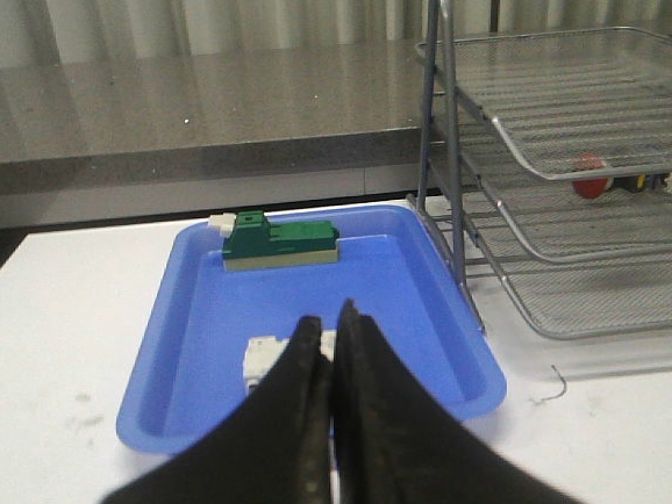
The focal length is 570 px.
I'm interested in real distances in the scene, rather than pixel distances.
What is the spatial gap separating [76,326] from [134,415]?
0.180m

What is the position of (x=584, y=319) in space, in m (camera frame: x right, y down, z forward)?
(0.210, 0.057, 0.488)

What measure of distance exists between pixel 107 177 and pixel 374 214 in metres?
0.324

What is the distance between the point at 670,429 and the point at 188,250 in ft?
1.466

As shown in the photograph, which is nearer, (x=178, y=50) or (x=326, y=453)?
(x=326, y=453)

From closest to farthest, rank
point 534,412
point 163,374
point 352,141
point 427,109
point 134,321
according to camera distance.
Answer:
1. point 534,412
2. point 163,374
3. point 134,321
4. point 427,109
5. point 352,141

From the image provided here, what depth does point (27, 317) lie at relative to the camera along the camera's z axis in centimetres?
54.8

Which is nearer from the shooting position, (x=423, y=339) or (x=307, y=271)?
(x=423, y=339)

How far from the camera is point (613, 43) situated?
66.4 cm

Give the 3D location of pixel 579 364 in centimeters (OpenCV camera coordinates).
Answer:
(18.8, 8.6, 44.7)

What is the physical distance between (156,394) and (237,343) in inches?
3.41

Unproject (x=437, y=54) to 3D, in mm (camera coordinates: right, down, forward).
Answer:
(97, -189, 537)

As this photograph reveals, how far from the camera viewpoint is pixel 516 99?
537mm

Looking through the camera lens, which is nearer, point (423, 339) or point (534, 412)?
point (534, 412)

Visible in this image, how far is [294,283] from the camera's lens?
565mm

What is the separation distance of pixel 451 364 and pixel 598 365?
0.366ft

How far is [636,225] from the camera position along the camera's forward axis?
1.984ft

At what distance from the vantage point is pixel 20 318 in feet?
1.794

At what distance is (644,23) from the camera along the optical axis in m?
1.189

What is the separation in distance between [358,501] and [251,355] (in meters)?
0.347

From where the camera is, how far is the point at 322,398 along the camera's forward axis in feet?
0.328

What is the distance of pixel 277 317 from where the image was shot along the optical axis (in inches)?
20.38

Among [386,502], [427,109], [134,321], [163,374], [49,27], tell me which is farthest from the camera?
[49,27]
